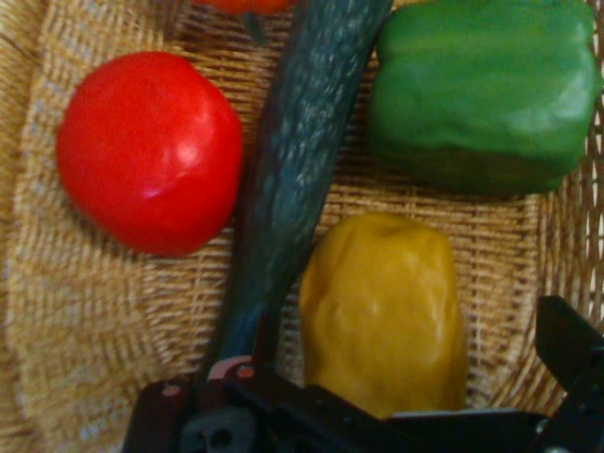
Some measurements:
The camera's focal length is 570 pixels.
(1) the camera and the surface at x=382, y=302 more than 50 centimetres apart?
Solution: no
(2) Who's closer to the camera, the surface at x=205, y=155 or the surface at x=293, y=348? Answer in a sentence.
Solution: That's the surface at x=205, y=155.
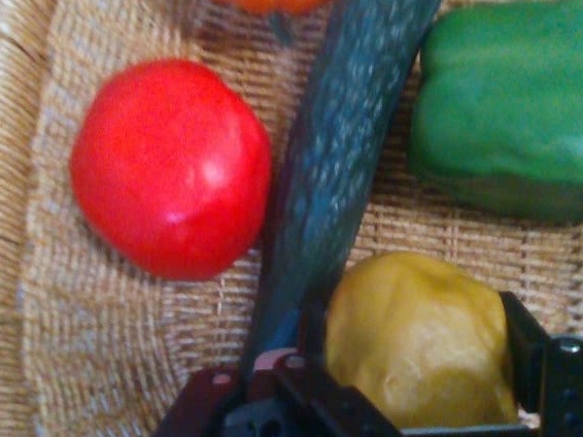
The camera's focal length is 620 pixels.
(3) the camera and the surface at x=535, y=383 more than 8 centimetres apart?
Solution: yes
(4) Who's closer to the camera, the surface at x=117, y=398 or the surface at x=131, y=133? Answer in a sentence.
Solution: That's the surface at x=131, y=133.
